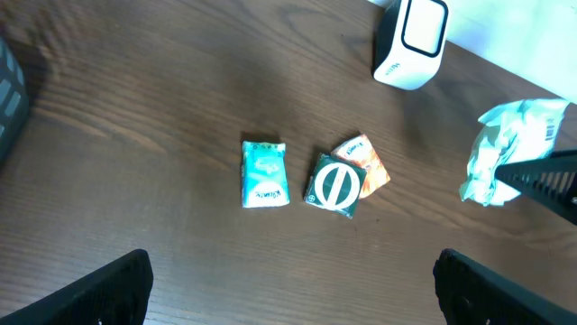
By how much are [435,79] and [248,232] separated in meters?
0.415

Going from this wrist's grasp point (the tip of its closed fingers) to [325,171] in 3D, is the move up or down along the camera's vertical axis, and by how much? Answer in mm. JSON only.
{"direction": "up", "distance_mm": 23}

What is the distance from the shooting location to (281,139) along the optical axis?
0.386m

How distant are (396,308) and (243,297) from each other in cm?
20.9

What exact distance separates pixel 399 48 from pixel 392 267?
0.306 meters

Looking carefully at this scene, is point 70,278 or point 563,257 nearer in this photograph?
point 70,278

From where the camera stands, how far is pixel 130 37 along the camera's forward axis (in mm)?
347

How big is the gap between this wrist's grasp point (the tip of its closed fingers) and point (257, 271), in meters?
0.263

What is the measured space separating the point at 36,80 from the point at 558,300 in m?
0.819

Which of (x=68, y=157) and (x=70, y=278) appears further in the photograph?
(x=68, y=157)

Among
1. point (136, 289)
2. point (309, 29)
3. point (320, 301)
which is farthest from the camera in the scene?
point (309, 29)

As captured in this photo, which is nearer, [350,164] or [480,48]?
[350,164]

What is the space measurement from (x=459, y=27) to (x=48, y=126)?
2.069ft

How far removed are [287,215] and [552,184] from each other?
0.887ft

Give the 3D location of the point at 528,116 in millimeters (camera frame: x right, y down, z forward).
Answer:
(224, -44, 273)

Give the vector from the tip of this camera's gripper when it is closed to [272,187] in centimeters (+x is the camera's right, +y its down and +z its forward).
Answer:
(-2.0, -0.6, 23.7)

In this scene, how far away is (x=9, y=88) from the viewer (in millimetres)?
235

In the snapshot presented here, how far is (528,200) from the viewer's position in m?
0.531

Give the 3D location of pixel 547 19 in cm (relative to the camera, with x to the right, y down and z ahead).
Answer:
(42.5, -23.8, 48.2)

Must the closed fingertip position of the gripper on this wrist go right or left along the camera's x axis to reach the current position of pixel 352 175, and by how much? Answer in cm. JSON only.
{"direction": "right", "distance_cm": 7.7}

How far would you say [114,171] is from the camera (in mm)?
310

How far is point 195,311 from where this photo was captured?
1.009 ft

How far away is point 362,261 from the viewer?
38.8 cm

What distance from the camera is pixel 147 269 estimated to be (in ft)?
0.312

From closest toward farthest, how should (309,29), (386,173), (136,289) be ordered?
(136,289) → (386,173) → (309,29)

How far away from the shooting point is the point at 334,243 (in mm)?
379

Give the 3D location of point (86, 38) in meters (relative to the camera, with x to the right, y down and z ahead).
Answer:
(-0.233, -0.141, 0.329)
